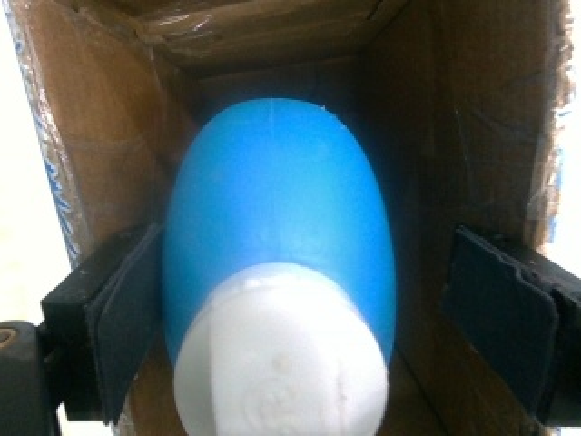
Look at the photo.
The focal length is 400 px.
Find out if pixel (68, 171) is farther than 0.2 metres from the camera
No.
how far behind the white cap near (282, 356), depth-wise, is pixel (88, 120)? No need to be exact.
Approximately 0.04 metres.
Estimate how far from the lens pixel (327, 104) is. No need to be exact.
The depth is 0.23 metres.
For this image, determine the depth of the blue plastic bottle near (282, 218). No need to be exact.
0.07 metres or so.
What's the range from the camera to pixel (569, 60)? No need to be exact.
The depth is 0.08 metres.
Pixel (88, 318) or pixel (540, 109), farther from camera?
The farther one is pixel (540, 109).
